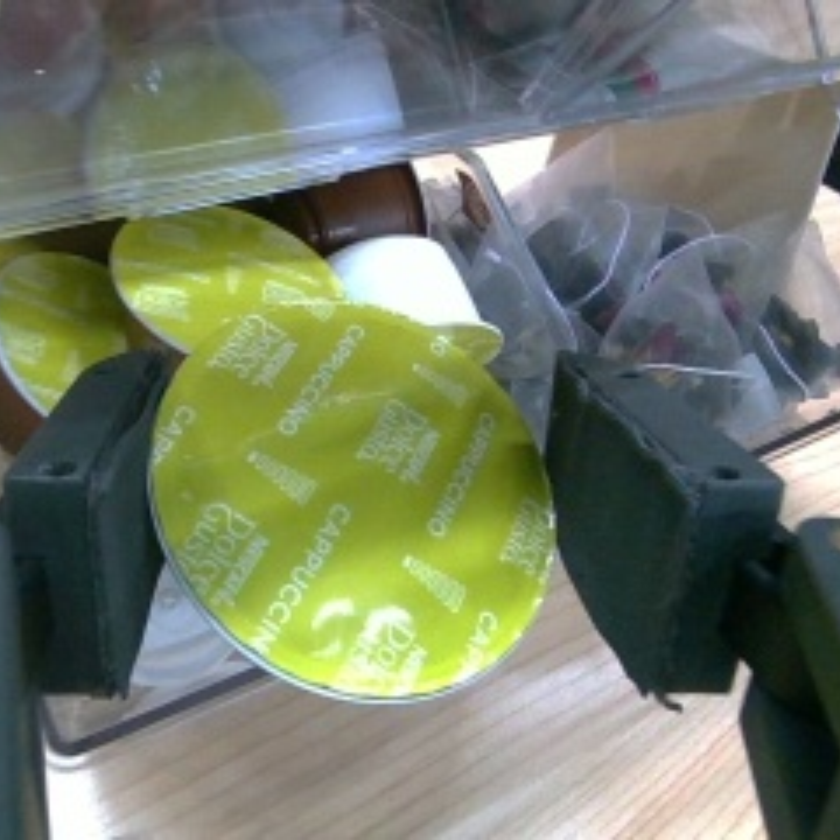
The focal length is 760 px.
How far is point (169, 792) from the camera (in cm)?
18.9
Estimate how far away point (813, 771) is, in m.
0.061
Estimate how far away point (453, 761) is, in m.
0.199
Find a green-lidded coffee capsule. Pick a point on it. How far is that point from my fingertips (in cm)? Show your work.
Where the fingertips would meet: pixel (345, 387), depth ≈ 10.8 cm
Green-lidded coffee capsule: pixel (351, 502), depth ≈ 8.2 cm
Forward = object depth − fingertip depth = 8.2 − 10.8 = -2.6 cm
Right of the fingertips ≈ 0.0 cm
Down from the fingertips ≈ 1.3 cm
Straight-line distance = √(forward² + right² + down²) = √((-2.6)² + 0.0² + 1.3²) = 2.9 cm
